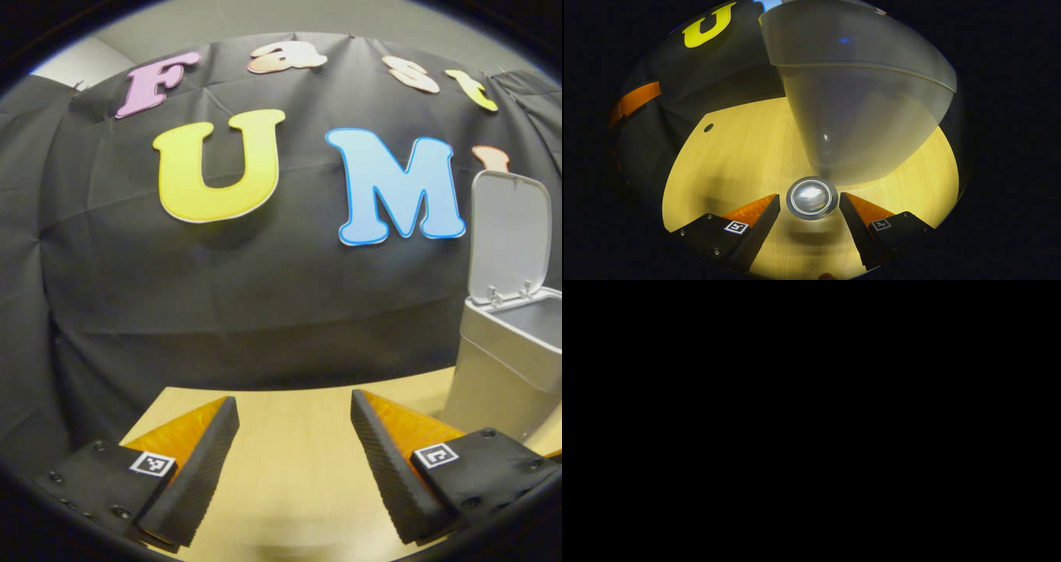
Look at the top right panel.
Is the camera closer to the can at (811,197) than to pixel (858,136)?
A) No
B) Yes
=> A
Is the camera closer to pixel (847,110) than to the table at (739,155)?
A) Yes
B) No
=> A
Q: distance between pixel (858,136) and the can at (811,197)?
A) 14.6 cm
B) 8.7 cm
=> B
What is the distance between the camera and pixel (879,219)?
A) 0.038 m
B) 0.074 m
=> B
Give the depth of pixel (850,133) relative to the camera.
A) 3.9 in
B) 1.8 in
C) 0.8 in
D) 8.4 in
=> A
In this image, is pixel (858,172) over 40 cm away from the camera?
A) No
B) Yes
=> A
